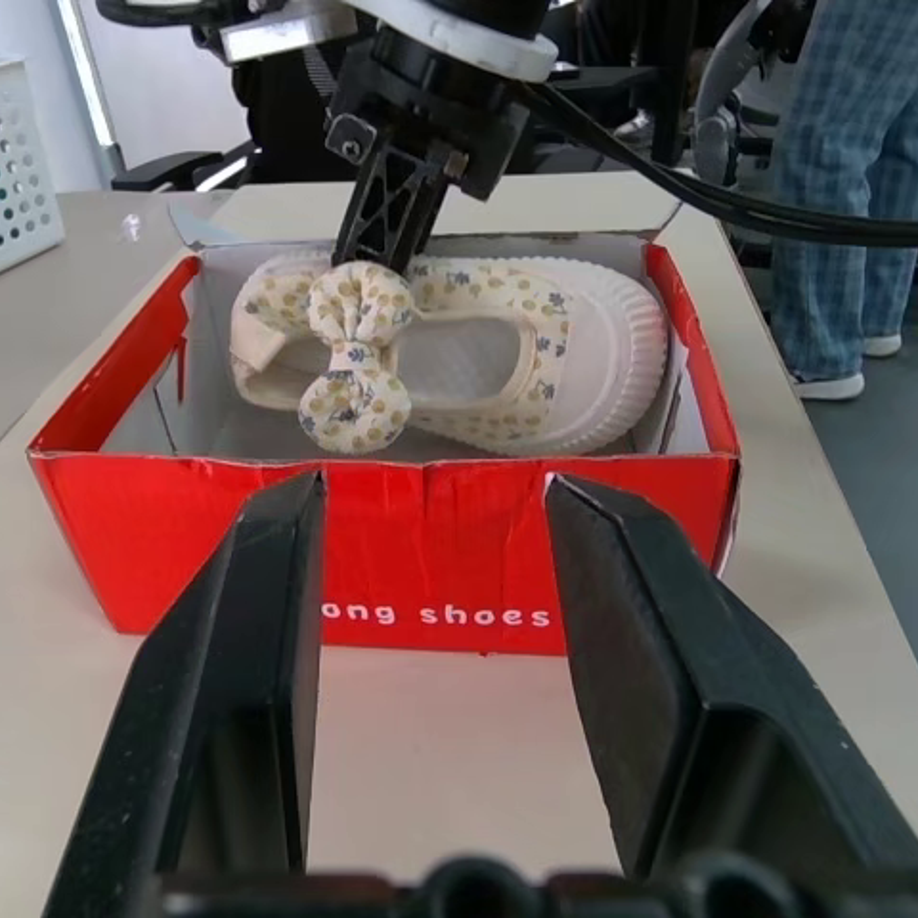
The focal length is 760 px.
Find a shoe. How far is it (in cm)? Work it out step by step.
Pixel: (502, 393)
Edge pixels: (231, 351), (663, 361)
Apparent span = sqrt((663 - 231)^2 + (361 - 351)^2) = 432 px
Real span: about 15.4 cm
Distance = focal length * real span / apparent span = 760 * 15.4 / 432 = 27.1 cm
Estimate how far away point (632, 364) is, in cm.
25.9
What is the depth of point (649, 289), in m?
0.288
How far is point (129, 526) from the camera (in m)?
0.228
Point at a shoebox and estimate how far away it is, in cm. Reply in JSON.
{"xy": [150, 524], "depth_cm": 22.5}
